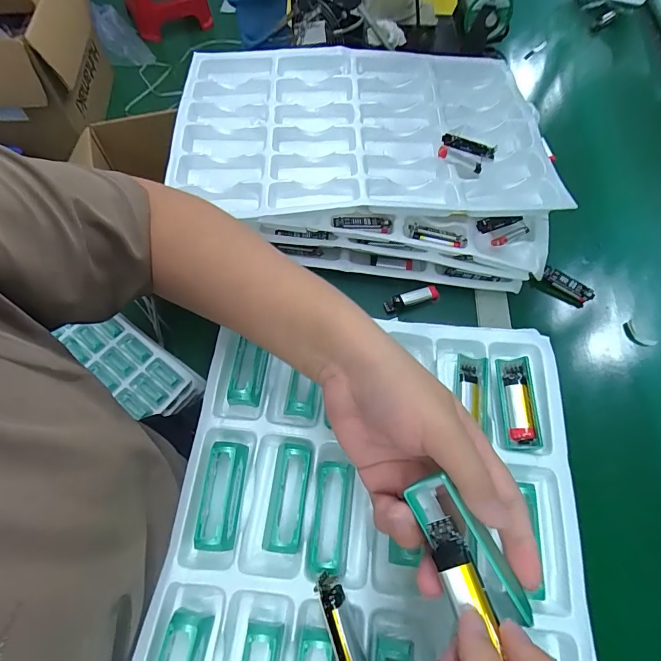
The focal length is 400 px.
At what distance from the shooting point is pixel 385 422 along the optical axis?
8.70 inches

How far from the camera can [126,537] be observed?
0.865 feet

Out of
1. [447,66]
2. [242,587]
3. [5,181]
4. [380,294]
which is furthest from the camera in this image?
[447,66]

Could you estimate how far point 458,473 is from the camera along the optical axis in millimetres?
208

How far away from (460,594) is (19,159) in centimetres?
34.0

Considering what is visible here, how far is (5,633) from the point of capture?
181 millimetres

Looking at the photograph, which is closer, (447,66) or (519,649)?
(519,649)

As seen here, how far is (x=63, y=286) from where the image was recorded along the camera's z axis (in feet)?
0.81

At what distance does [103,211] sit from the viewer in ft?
0.90

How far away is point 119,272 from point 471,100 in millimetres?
521

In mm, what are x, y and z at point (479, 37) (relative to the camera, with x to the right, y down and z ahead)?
(232, -456, 622)

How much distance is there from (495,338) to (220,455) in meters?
0.27

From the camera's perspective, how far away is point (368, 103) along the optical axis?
548 mm

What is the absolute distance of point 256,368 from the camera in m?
0.36

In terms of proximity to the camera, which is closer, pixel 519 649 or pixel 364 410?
pixel 519 649

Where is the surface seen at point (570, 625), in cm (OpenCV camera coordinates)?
(16.9, 20.7, 28.1)

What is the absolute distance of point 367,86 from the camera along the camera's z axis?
1.853 feet

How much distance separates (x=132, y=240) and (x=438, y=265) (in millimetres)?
357

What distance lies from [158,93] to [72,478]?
2.38m

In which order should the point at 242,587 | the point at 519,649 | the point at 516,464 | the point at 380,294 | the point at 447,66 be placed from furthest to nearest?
the point at 447,66, the point at 380,294, the point at 516,464, the point at 242,587, the point at 519,649

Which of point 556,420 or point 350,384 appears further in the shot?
point 556,420

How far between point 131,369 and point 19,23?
1.60 m

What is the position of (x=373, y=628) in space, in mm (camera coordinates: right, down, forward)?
(31, 219, 294)
